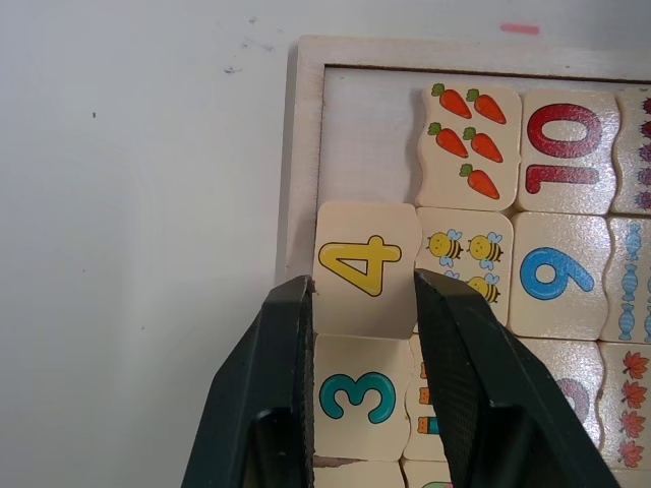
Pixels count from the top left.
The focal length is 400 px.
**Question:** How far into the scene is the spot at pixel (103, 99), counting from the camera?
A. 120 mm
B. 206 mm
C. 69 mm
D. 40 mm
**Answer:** A

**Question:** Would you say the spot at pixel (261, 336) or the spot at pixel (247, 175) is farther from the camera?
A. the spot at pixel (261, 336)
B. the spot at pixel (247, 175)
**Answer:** B

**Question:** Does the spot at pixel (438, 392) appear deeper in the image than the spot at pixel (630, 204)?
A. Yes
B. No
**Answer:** B

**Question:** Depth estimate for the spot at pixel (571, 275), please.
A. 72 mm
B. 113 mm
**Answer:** B

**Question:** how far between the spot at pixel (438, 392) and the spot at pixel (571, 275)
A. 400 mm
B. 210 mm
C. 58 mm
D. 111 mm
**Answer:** C

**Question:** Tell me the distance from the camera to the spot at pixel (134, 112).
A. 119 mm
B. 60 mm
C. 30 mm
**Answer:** A

